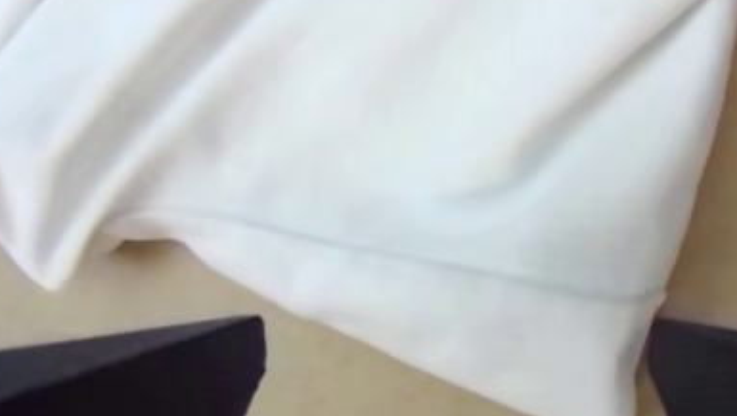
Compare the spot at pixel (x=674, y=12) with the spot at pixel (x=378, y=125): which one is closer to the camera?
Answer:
the spot at pixel (x=674, y=12)
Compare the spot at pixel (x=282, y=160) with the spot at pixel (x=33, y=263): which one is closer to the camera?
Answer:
the spot at pixel (x=282, y=160)
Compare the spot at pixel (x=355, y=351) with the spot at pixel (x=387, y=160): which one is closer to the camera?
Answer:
the spot at pixel (x=387, y=160)
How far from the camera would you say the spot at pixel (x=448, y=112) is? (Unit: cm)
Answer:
~16.1cm
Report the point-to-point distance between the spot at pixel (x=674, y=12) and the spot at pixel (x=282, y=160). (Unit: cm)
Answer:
~10.9cm
